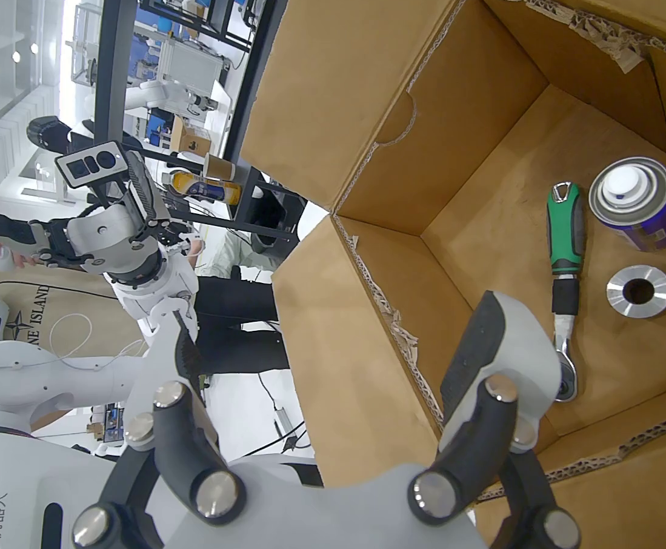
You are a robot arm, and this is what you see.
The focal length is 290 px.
the wrench at (566,248) camera depth: 256 millimetres
range to pixel (621,99): 201 millimetres
farther item, pixel (322,215) vs pixel (502,22): pixel (322,215)
Distance (pixel (502,22), the wrench at (566,248)): 203 millimetres
how much farther pixel (224,169) is than pixel (581,311): 653 millimetres
pixel (331,389) vs pixel (480,375) nearer: pixel (480,375)
real distance pixel (224,169) to pixel (480,375): 977 millimetres
